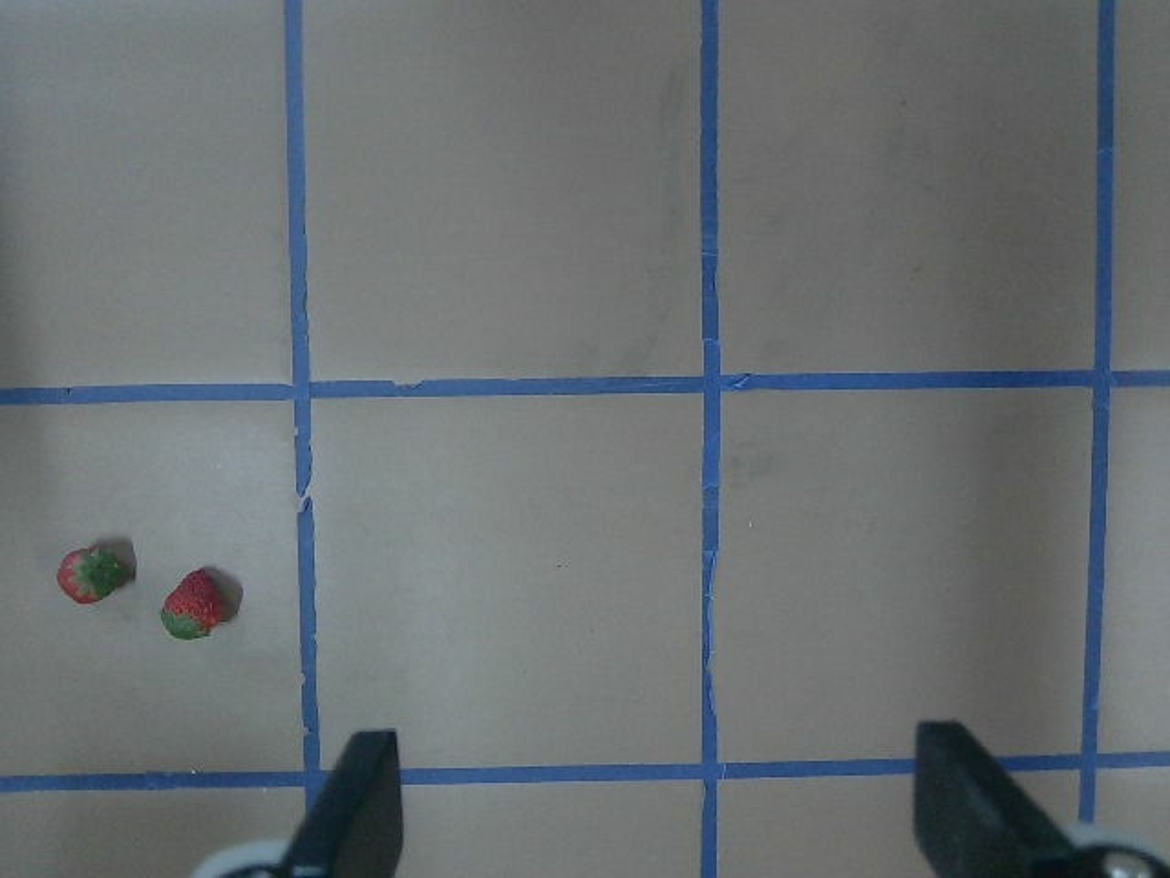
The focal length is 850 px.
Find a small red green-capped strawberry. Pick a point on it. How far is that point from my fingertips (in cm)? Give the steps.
Where the fingertips would meet: pixel (652, 747), depth: about 16.0 cm
Small red green-capped strawberry: pixel (92, 571), depth: about 48.4 cm
Ahead = object depth - fingertip depth = 48.4 - 16.0 = 32.4 cm
Right of the fingertips: about -29.5 cm
Down from the fingertips: about 1.6 cm
Straight-line distance = sqrt(ahead^2 + right^2 + down^2) = sqrt(32.4^2 + (-29.5)^2 + 1.6^2) = 43.8 cm
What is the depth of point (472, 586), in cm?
51.3
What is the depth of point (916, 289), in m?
0.506
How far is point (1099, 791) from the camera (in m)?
0.530
